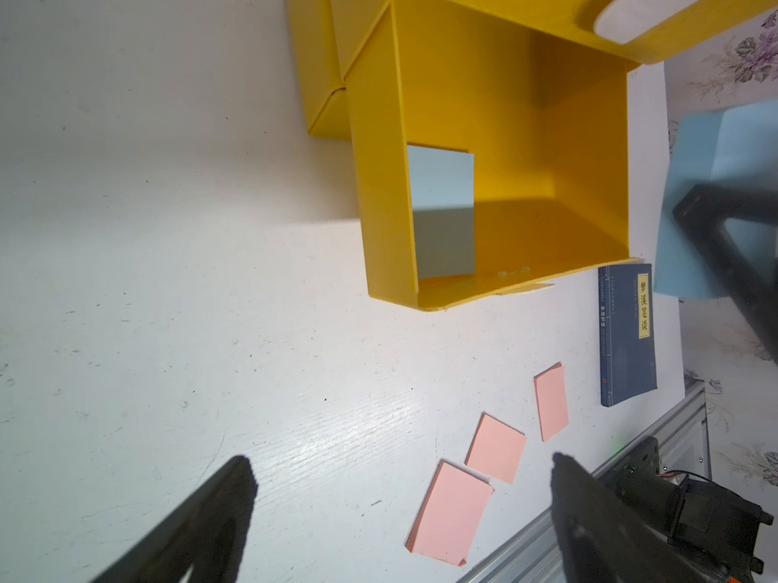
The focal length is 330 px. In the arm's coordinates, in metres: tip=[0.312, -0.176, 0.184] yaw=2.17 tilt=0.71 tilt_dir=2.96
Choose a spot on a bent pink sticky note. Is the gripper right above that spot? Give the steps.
Bent pink sticky note: pixel (459, 494)
Where the gripper would land: (289, 363)
Error right in the picture: about 0.163 m
Error up in the picture: about -0.142 m
Picture right, in the arm's axes = (cos(yaw), sin(yaw)) = (cos(2.17), sin(2.17)) = (-0.564, 0.826)
Picture up, in the arm's axes = (-sin(yaw), cos(yaw)) = (-0.826, -0.564)
Move = error right * picture right + error up * picture up = 0.163 * (-0.564, 0.826) + (-0.142) * (-0.826, -0.564) = (0.025, 0.215) m
New position = tip + move = (0.312, -0.176) + (0.025, 0.215) = (0.337, 0.039) m
Length of the move = sqrt(0.025^2 + 0.215^2) = 0.216 m
Lined up (within 0.02 m)? 0.216 >= 0.02, so no
